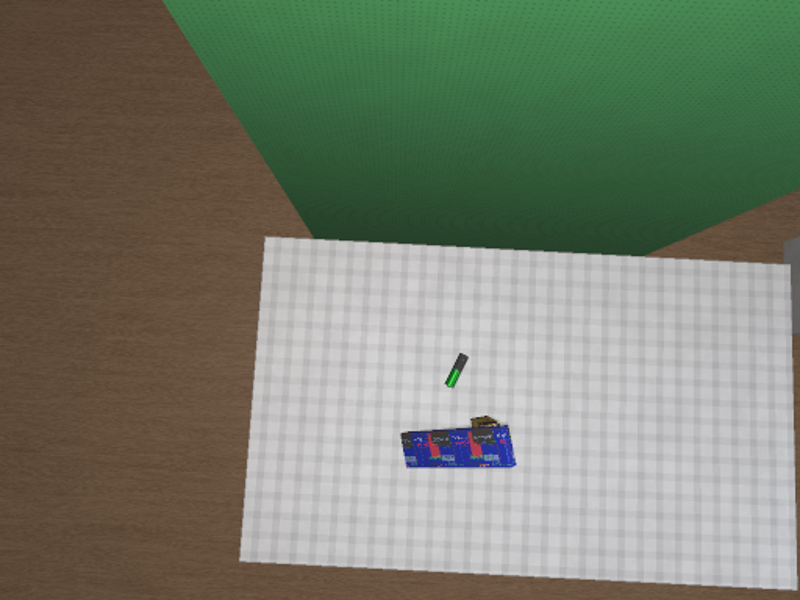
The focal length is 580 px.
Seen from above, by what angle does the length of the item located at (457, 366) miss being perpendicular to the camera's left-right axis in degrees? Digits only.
23
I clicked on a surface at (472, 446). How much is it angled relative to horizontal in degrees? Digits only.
47
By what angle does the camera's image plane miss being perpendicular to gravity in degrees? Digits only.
6
